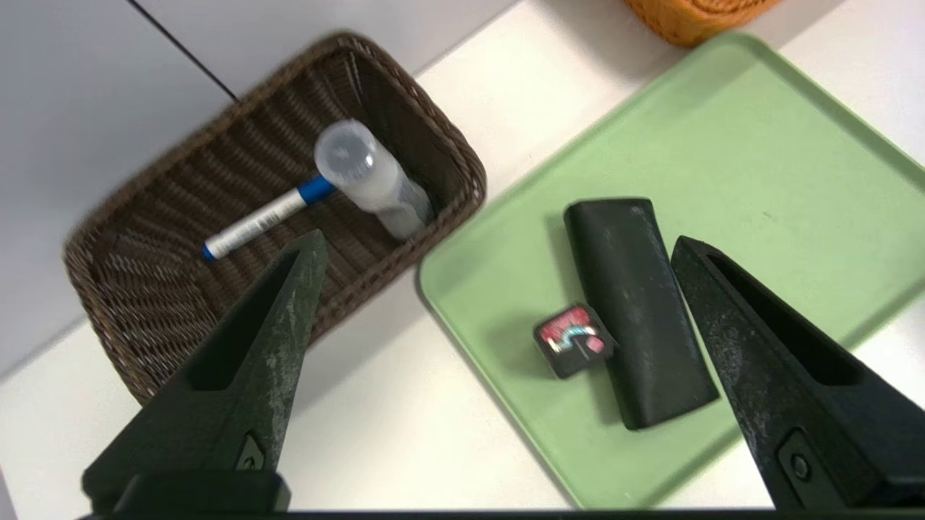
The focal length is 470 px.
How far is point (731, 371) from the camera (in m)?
0.10
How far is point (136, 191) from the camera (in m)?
0.36
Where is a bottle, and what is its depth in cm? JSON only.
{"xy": [358, 165], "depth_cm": 27.3}
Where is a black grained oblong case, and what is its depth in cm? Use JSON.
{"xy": [656, 367], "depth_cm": 33.5}
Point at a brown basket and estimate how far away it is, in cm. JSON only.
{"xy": [155, 295], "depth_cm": 39.5}
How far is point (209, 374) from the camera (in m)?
0.08
